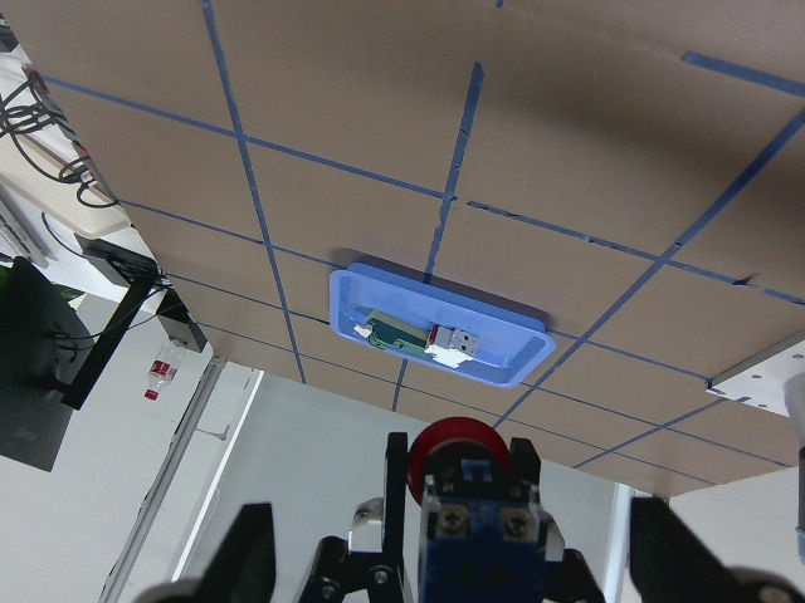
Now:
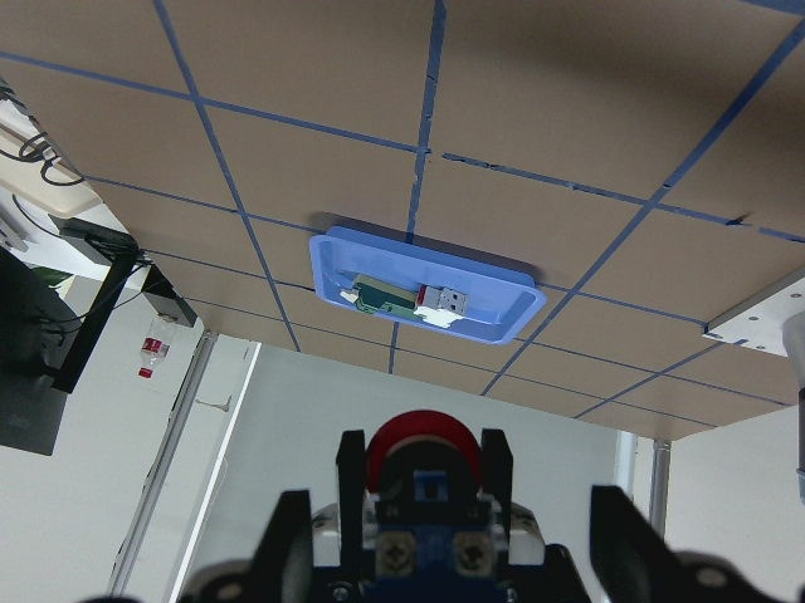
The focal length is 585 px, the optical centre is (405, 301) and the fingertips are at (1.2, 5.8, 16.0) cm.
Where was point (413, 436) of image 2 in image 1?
[453, 438]
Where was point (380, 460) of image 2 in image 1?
[422, 458]
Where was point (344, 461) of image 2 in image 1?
[392, 457]
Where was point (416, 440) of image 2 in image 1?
[456, 441]
